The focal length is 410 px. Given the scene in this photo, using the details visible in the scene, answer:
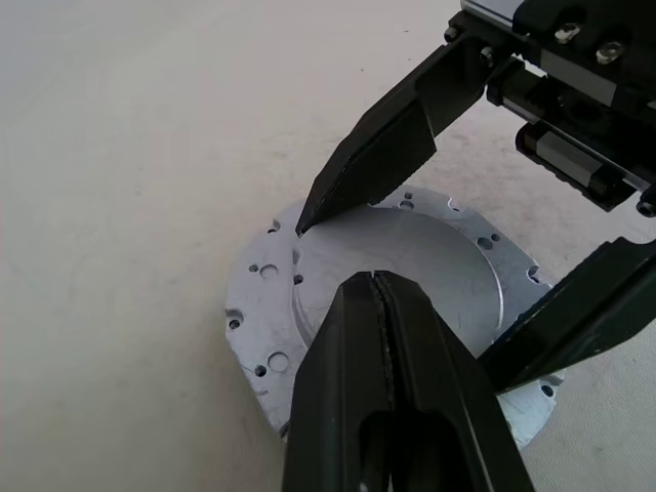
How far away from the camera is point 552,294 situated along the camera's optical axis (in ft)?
0.267

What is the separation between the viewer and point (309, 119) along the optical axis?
22.1cm

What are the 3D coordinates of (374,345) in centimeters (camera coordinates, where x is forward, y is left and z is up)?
(6.5, -0.7, -1.6)

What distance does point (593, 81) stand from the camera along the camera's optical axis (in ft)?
0.265

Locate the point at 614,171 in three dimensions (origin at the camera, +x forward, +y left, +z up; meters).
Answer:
(0.104, -0.073, 0.020)

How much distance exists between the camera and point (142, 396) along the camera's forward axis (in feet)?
0.399

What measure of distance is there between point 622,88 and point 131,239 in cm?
16.5

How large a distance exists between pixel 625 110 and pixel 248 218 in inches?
5.20

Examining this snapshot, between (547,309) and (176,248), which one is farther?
(176,248)

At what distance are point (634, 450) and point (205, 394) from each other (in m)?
0.125

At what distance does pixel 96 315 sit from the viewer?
14.0 centimetres

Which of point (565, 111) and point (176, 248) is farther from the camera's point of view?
point (176, 248)

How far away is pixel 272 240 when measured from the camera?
0.125 m

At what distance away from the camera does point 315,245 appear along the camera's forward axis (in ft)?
0.383

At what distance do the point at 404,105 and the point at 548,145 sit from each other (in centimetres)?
4.4

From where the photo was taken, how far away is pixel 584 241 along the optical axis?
166 millimetres

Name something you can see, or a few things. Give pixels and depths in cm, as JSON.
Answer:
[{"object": "round silver lid", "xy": [411, 257], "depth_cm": 11.7}]

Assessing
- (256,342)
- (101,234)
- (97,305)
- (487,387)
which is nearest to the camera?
(487,387)
